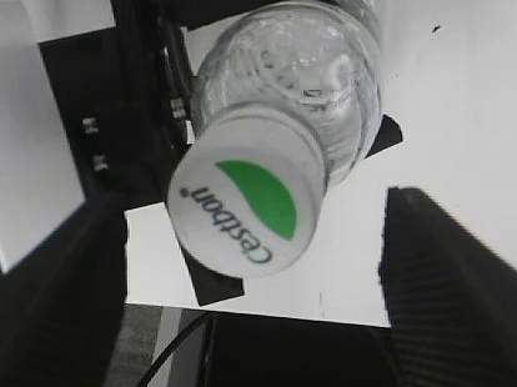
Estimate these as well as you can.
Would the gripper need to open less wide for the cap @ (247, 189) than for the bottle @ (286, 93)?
yes
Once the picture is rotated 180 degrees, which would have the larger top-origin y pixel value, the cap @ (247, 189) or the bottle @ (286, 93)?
the bottle
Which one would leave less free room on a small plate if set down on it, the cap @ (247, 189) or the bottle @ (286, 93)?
the bottle
